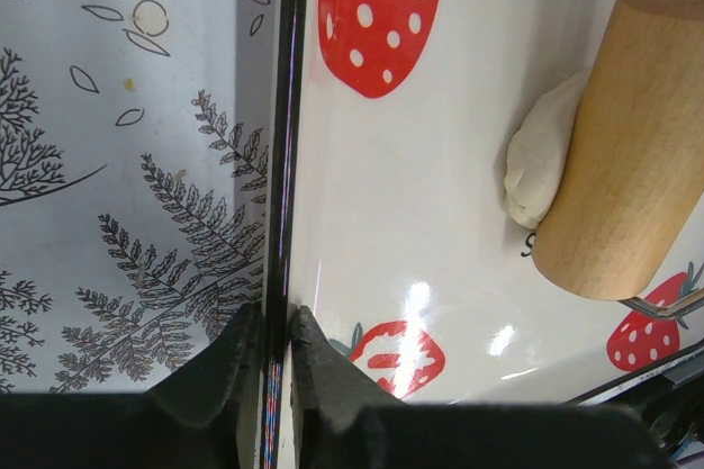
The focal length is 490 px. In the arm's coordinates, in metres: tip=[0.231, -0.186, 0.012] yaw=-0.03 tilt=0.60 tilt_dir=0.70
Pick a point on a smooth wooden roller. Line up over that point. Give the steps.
Smooth wooden roller: pixel (666, 104)
Where the gripper would land: (273, 315)
Offset right in the picture ~ 0.097 m
Offset up in the picture ~ 0.063 m
Picture right, in the arm's axes = (cos(yaw), sin(yaw)) = (cos(-0.03), sin(-0.03)) = (1.000, -0.030)
Picture up, in the arm's axes = (-sin(yaw), cos(yaw)) = (0.030, 1.000)
Move = offset right * picture right + offset up * picture up = 0.097 * (1.000, -0.030) + 0.063 * (0.030, 1.000) = (0.099, 0.060) m
Target = tip + move = (0.231, -0.186) + (0.099, 0.060) = (0.330, -0.126) m
Distance to move = sqrt(0.099**2 + 0.060**2) = 0.116 m
Lined up already (within 0.02 m)? 0.116 >= 0.02, so no
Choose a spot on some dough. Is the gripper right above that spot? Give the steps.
Dough: pixel (538, 149)
Where the gripper would land: (273, 315)
Offset right in the picture ~ 0.094 m
Offset up in the picture ~ 0.044 m
Picture right, in the arm's axes = (cos(yaw), sin(yaw)) = (cos(-0.03), sin(-0.03)) = (1.000, -0.030)
Picture up, in the arm's axes = (-sin(yaw), cos(yaw)) = (0.030, 1.000)
Move = offset right * picture right + offset up * picture up = 0.094 * (1.000, -0.030) + 0.044 * (0.030, 1.000) = (0.095, 0.041) m
Target = tip + move = (0.231, -0.186) + (0.095, 0.041) = (0.326, -0.145) m
Distance to move = sqrt(0.095**2 + 0.041**2) = 0.103 m
Lined up (within 0.02 m)? 0.103 >= 0.02, so no
